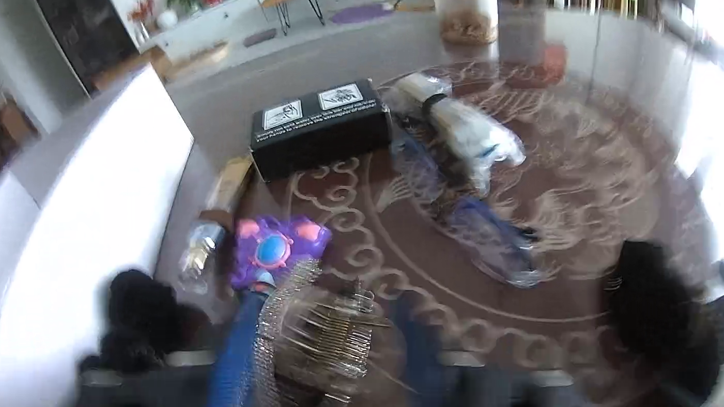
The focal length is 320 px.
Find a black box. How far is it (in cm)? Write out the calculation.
Position in the image: (321, 127)
Edges: (250, 149), (384, 109)
Apparent span = √((384 - 250)² + (149 - 109)²) = 140 px
True span ≈ 9.9 cm
Depth = focal length · true span / apparent span = 320 · 9.9 / 140 = 22.6 cm
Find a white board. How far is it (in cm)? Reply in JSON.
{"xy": [73, 220], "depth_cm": 15.0}
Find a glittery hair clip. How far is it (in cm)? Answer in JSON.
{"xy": [326, 334], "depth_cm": 11.3}
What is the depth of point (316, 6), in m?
2.12
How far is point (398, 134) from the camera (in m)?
0.24
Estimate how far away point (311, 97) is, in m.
0.24
